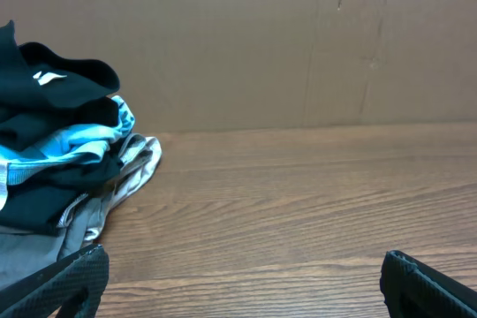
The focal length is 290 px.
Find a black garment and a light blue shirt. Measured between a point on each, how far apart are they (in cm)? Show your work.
Black garment: pixel (40, 198), depth ~ 26.6 cm
Light blue shirt: pixel (78, 145), depth ~ 30.4 cm
Difference across the image ~ 5.3 cm
Depth difference = 30.4 - 26.6 = 3.8 cm
Distance = sqrt(difference across the image**2 + depth difference**2) = sqrt(5.3**2 + 3.8**2) = 6.5 cm
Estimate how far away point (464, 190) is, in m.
0.446
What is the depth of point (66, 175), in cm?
28.5
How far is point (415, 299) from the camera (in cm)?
7.8
